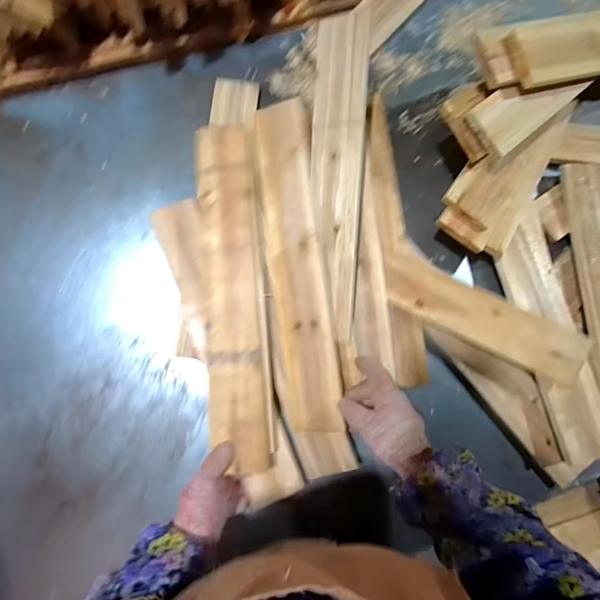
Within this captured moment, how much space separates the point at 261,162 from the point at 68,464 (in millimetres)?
537

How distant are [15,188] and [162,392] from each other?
42.1 centimetres

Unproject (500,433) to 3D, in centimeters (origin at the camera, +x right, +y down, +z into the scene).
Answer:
(31.7, 21.1, 58.5)

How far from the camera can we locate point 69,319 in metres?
0.57

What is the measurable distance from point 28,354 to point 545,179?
0.93 metres

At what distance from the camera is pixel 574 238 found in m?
0.63

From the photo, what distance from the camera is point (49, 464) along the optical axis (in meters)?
0.54

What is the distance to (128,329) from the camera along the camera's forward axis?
1.900 ft

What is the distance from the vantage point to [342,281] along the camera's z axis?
1.751 feet

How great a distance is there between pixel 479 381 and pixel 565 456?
0.16 m

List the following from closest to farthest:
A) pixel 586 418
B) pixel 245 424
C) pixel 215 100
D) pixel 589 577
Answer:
pixel 589 577 < pixel 245 424 < pixel 586 418 < pixel 215 100

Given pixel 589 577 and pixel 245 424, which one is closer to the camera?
pixel 589 577

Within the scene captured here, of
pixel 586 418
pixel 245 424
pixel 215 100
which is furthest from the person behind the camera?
pixel 215 100

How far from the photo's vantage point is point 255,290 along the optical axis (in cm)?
53.8

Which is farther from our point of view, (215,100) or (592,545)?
(592,545)

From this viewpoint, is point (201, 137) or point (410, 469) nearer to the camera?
point (410, 469)

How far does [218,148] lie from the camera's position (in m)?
0.54

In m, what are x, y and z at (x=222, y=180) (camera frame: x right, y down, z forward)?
(-0.119, -0.182, 0.533)

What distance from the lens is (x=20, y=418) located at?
1.773 feet

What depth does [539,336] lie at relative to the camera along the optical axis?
548 millimetres

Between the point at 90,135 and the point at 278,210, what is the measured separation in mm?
375

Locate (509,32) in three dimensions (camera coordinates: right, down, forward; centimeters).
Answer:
(28.6, -36.6, 48.0)

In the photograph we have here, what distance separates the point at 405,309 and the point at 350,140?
274 mm
